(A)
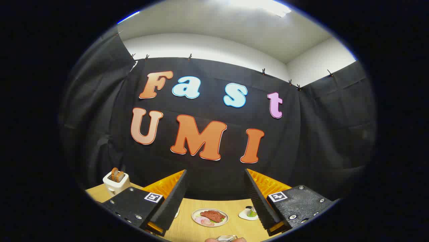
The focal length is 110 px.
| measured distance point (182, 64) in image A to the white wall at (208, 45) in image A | 94 centimeters |
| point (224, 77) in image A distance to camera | 87 centimeters |
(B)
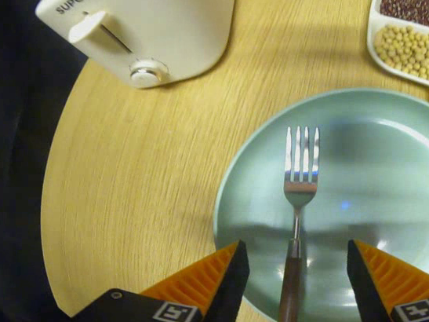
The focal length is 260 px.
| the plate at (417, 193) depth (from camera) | 14 centimeters |
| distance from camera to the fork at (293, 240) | 16 centimeters |
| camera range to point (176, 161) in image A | 68 centimeters |
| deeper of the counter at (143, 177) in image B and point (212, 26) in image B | the counter at (143, 177) in image B |
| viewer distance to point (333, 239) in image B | 17 centimeters |
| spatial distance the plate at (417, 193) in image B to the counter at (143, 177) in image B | 24 centimeters |
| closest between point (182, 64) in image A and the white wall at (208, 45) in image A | point (182, 64) in image A |
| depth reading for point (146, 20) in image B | 15 centimeters |
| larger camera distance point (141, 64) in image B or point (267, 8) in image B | point (267, 8) in image B |
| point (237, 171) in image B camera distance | 18 centimeters |
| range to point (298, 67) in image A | 130 centimeters |
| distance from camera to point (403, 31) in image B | 16 centimeters |
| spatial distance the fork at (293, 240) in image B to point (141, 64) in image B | 20 centimeters |
